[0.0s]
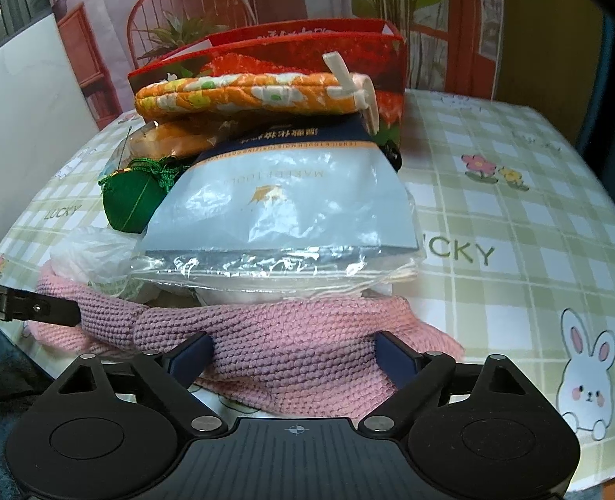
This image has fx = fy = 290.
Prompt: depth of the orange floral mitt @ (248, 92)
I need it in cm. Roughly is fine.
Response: 17 centimeters

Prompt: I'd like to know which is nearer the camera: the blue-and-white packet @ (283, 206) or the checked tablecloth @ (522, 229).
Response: the blue-and-white packet

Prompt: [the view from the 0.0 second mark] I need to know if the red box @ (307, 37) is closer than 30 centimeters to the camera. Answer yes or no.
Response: yes

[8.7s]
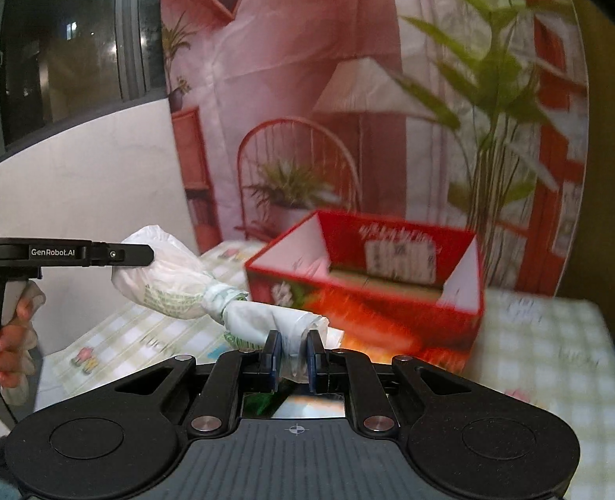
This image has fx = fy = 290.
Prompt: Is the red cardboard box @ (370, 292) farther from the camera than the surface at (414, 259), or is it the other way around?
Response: the surface at (414, 259)

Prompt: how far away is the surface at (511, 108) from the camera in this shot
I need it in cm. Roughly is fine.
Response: 41 centimeters

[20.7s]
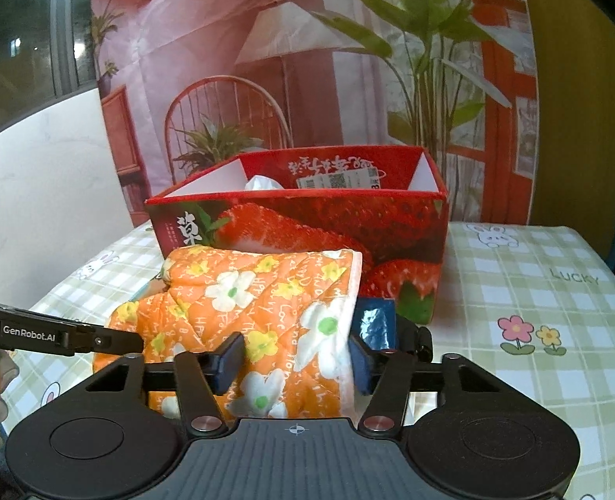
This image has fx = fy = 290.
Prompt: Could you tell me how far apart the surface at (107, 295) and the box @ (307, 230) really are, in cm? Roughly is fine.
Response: 35 centimeters

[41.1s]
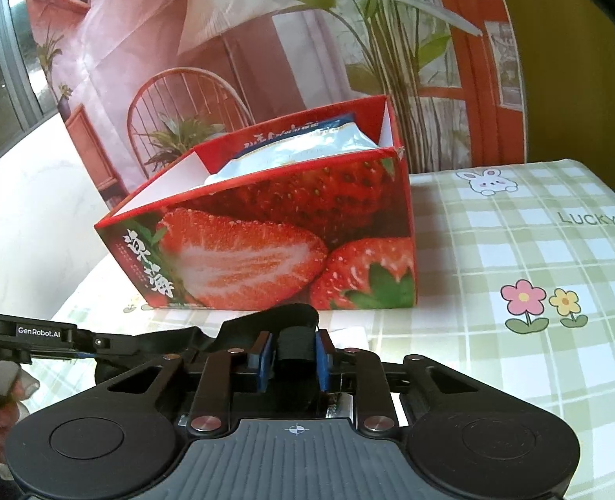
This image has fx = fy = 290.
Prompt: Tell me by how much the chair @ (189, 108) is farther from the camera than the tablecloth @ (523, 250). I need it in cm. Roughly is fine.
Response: 35 centimeters

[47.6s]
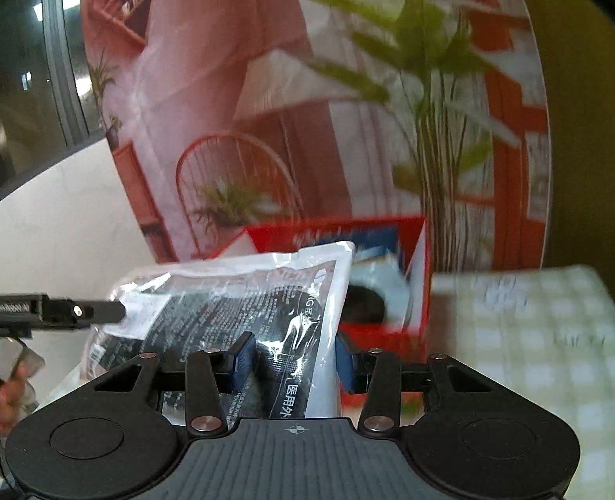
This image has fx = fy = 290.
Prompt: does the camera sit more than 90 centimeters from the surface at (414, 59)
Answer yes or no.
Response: no

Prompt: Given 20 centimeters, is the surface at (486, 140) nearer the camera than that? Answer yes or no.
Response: no

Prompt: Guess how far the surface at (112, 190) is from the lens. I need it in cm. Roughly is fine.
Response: 104 centimeters

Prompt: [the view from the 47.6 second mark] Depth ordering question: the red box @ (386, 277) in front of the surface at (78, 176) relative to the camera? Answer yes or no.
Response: yes

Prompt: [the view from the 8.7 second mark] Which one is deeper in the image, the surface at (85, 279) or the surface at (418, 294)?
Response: the surface at (85, 279)

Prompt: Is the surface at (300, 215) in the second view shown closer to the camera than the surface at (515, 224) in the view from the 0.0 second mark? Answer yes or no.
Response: no

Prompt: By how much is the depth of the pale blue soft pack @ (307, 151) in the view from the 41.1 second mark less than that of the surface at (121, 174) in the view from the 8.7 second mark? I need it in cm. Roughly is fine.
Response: 77 centimeters

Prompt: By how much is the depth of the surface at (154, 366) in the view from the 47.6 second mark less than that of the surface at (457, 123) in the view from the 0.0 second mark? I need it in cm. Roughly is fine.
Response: 27 centimeters

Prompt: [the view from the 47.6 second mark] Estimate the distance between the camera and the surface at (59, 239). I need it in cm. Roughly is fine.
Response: 90 centimeters

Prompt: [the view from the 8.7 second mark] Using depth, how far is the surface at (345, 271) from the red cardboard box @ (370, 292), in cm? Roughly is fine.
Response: 28 centimeters

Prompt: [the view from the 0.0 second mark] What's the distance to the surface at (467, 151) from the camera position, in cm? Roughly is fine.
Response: 30 centimeters

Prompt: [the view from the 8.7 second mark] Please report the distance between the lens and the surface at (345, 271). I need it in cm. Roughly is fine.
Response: 60 centimeters

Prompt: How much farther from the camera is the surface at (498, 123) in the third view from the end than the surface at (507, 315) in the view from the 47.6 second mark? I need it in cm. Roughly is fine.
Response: 7 centimeters

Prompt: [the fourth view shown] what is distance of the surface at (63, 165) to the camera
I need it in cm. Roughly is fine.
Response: 85 centimeters

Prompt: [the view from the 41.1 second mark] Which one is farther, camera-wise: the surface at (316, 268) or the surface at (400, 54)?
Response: the surface at (400, 54)

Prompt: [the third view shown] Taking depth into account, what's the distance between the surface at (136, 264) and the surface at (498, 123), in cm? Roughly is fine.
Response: 70 centimeters

